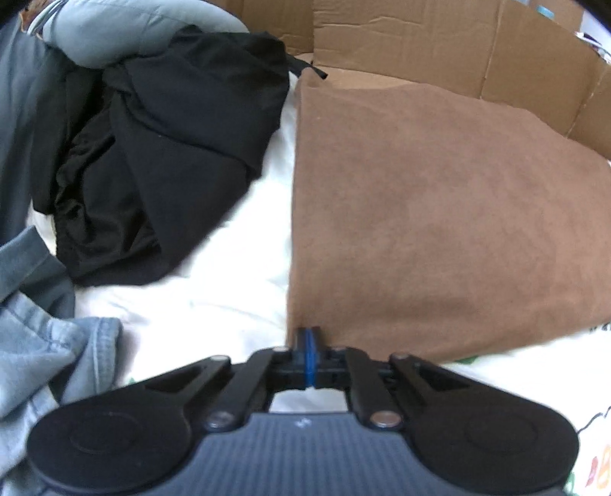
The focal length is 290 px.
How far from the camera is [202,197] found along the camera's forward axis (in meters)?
0.18

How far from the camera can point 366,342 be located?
6.25 inches

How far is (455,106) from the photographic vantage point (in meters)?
0.27

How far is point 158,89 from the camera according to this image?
0.568ft

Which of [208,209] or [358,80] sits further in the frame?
[358,80]

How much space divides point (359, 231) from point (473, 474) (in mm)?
156

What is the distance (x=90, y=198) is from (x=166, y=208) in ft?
0.26

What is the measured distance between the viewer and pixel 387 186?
200 mm

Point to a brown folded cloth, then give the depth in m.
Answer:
(439, 214), 0.186 m

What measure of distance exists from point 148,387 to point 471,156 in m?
0.30

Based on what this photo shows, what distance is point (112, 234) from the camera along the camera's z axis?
0.549 feet

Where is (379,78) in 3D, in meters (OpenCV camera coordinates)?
(0.125, -0.313, 0.380)

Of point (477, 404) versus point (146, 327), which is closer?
point (477, 404)

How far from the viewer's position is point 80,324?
131 mm

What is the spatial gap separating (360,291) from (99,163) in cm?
22.5

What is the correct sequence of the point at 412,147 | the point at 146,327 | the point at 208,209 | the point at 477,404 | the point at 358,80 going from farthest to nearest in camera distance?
the point at 358,80 > the point at 412,147 > the point at 208,209 > the point at 146,327 > the point at 477,404

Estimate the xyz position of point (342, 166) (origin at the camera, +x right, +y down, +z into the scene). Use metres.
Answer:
(0.030, -0.077, 0.206)

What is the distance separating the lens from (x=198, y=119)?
18.2 cm
